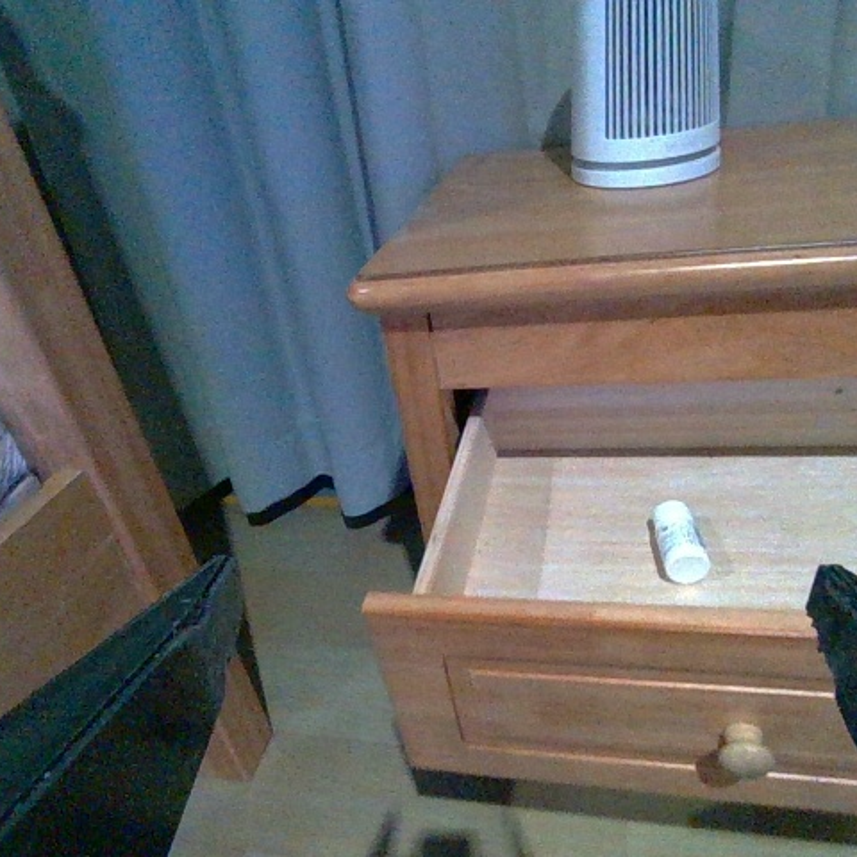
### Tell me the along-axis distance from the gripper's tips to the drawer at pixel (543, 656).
roughly 17.5 cm

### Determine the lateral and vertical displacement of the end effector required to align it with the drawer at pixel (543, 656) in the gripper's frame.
right: 3.4 cm and down: 20.1 cm

